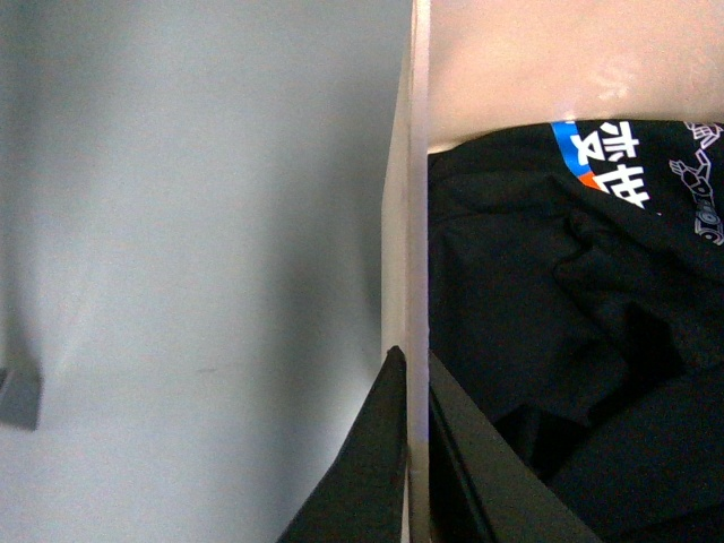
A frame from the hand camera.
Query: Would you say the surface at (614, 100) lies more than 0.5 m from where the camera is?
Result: No
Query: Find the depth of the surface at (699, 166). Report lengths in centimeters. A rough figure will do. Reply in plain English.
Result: The surface at (699, 166) is at a depth of 26 cm.
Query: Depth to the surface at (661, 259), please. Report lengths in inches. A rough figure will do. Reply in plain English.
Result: Relative to the camera, the surface at (661, 259) sits at a depth of 10 in.
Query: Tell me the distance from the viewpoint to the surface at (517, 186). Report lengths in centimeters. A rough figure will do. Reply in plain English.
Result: The range from the camera to the surface at (517, 186) is 26 cm.
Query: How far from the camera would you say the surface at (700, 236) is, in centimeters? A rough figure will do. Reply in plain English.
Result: The surface at (700, 236) has a depth from the camera of 25 cm.
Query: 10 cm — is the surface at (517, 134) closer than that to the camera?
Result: No
